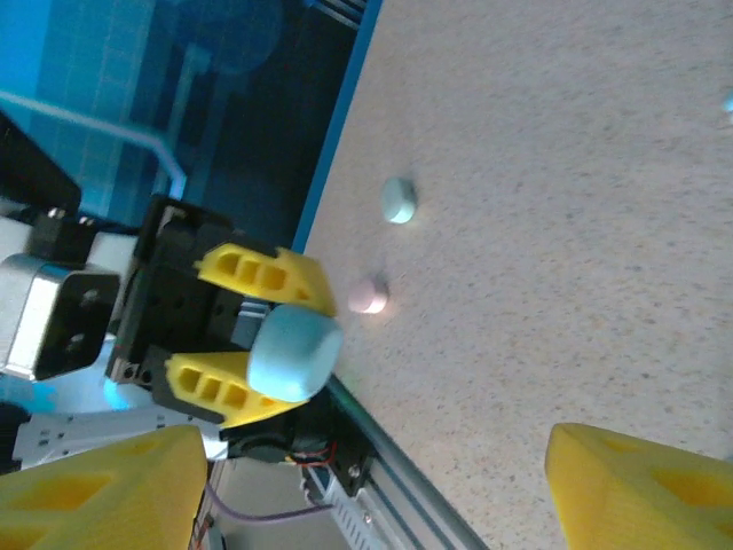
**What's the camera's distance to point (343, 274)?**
Depth: 645mm.

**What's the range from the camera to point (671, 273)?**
Its depth is about 297mm.

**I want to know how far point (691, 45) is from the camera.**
Approximately 312mm.

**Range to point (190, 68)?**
It's 665mm away.

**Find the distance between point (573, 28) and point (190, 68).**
My estimate is 531mm.

